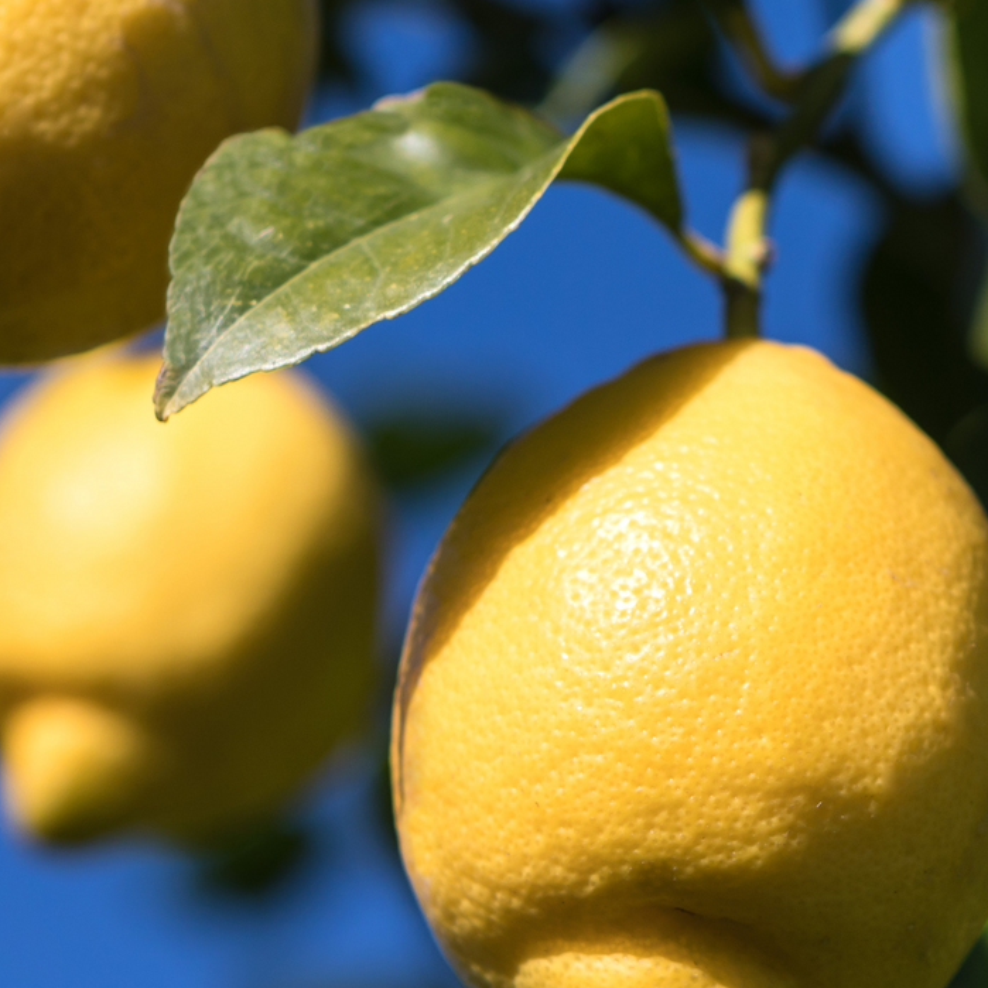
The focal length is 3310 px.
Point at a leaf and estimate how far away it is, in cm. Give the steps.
Location: (375, 219)
Opposite edges: (170, 301), (665, 105)
Size in pixels = sqrt((665 - 170)^2 + (301 - 105)^2) = 532 px
Physical size: about 5.4 cm
Distance = focal length * physical size / size in pixels = 3310 * 5.4 / 532 = 33.6 cm
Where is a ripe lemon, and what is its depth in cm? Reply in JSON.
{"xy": [711, 728], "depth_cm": 33.4}
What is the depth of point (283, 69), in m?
0.38
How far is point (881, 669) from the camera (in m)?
0.34
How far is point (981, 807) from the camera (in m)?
0.34
